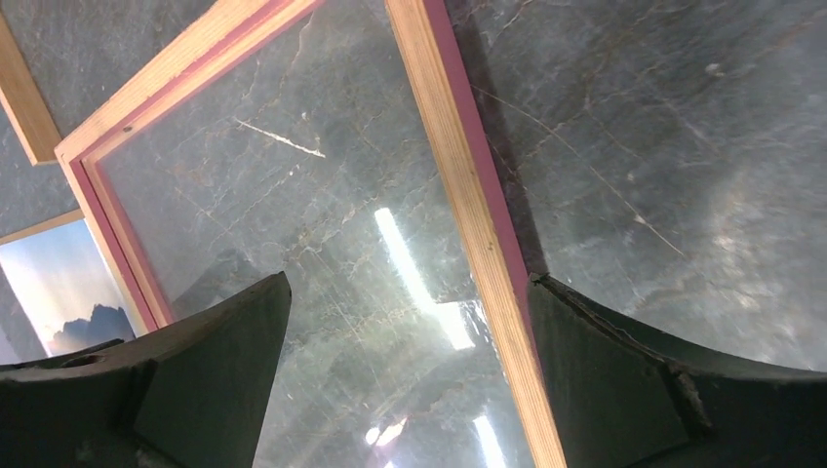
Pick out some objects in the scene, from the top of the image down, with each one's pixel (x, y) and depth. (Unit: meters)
1. wooden strip: [422, 29]; 0.158 m
2. wooden strip: [229, 31]; 0.211 m
3. wooden strip: [75, 214]; 0.390 m
4. wooden strip: [98, 226]; 0.336 m

